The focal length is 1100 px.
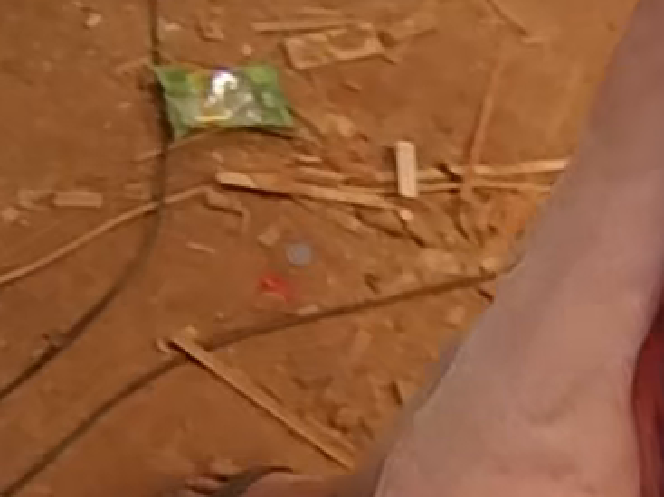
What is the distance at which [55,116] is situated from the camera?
1.40 metres

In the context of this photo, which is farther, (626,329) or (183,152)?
(183,152)

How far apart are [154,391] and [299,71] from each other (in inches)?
19.76

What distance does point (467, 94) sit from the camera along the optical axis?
1.55 meters

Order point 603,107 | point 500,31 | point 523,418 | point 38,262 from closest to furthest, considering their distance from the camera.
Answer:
point 523,418
point 603,107
point 38,262
point 500,31

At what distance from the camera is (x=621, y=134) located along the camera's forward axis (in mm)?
372

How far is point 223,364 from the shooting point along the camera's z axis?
1291 mm

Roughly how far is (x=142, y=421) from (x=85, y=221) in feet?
0.85

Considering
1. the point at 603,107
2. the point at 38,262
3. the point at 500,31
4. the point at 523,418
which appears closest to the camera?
the point at 523,418

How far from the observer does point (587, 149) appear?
380 mm

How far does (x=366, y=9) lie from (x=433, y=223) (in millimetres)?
345

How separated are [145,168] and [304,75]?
271 millimetres

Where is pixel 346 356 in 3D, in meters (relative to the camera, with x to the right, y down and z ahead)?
(0.012, 0.124, 1.324)

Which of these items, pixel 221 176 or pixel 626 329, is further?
pixel 221 176

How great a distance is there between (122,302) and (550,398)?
1.01 metres

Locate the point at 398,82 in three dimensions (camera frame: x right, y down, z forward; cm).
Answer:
(8.8, -22.8, 154.1)

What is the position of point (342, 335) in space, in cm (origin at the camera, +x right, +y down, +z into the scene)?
(0.8, 10.0, 133.3)

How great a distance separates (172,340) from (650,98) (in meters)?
0.97

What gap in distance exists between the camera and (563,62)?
1.59 m

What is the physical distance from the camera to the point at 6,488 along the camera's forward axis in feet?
3.83

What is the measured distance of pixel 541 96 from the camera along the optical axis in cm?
156.4

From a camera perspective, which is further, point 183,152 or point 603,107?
point 183,152

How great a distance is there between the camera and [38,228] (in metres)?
1.32
